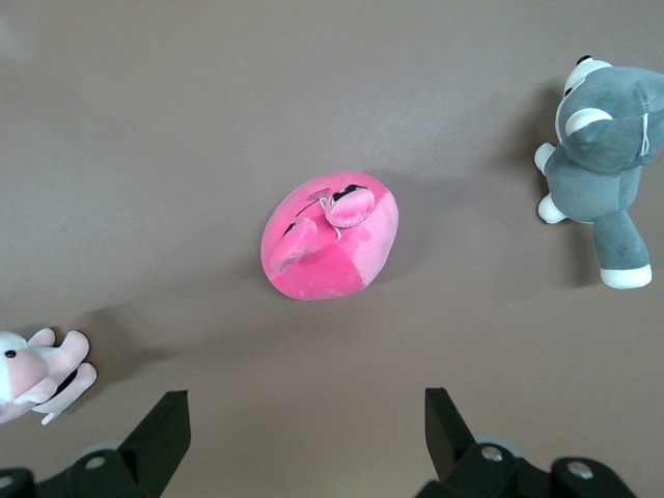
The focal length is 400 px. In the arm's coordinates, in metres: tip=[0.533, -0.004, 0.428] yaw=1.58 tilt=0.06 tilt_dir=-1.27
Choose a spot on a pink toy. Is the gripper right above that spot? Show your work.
Pink toy: pixel (328, 236)
Going straight down, the gripper lands at: (337, 268)
Gap right in the image ≈ -0.009 m
Gap up in the image ≈ 0.039 m
Image right, in the arm's axes = (cos(yaw), sin(yaw)) = (cos(1.58), sin(1.58)) = (-0.009, 1.000)
Image up, in the arm's axes = (-sin(yaw), cos(yaw)) = (-1.000, -0.009)
Move = gap right × image right + gap up × image up = -0.009 × (-0.009, 1.000) + 0.039 × (-1.000, -0.009) = (-0.039, -0.009) m
New position = tip + move = (0.533, -0.004) + (-0.039, -0.009) = (0.494, -0.013) m
Length of the move = √((-0.039)² + (-0.009)²) = 0.040 m
Lined up (within 0.02 m)? 0.040 ≥ 0.02, so no
